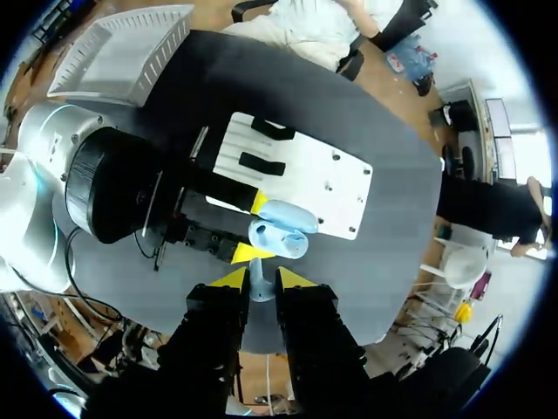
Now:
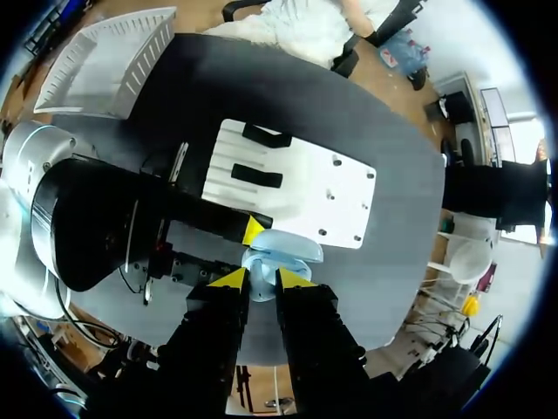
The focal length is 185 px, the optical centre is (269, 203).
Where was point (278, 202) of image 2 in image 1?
[280, 188]
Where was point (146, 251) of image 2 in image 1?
[164, 219]
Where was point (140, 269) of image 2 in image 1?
[158, 233]
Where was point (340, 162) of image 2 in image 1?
[339, 157]
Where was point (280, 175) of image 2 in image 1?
[283, 165]
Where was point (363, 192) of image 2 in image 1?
[359, 186]
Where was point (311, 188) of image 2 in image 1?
[311, 179]
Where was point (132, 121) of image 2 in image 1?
[147, 109]
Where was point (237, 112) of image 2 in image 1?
[246, 106]
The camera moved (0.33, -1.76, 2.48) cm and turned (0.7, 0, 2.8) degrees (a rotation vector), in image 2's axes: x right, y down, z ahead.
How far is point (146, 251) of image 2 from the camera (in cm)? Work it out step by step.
Same point in image 1: (164, 219)
Lens distortion: too large to triangulate
Depth by eye: about 10.5 cm
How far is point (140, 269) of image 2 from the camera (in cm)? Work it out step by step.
Same point in image 1: (158, 233)
Lens distortion: too large to triangulate
Depth by eye: about 10.2 cm
